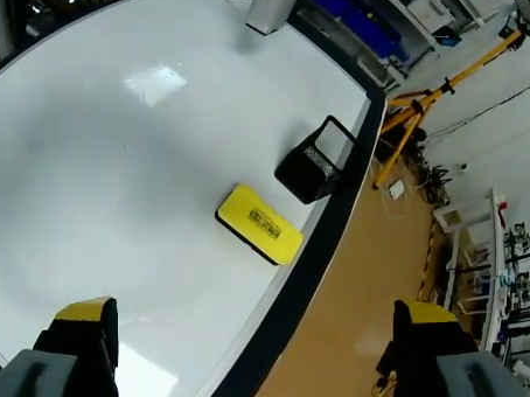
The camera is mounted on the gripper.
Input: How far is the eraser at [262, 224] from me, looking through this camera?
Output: 29.5 cm
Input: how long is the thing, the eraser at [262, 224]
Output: 11.3 cm
